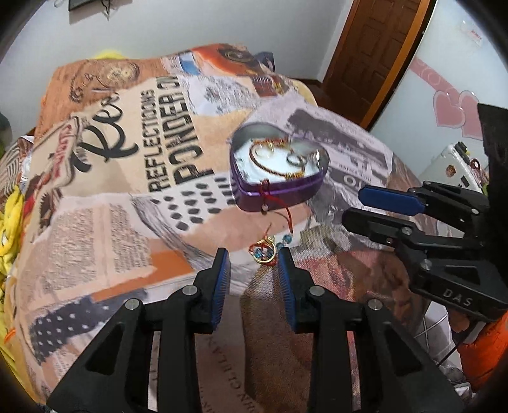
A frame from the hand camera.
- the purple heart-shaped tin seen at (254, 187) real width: 90 mm.
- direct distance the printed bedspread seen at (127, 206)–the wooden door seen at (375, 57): 2051 mm.
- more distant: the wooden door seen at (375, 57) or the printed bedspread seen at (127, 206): The wooden door.
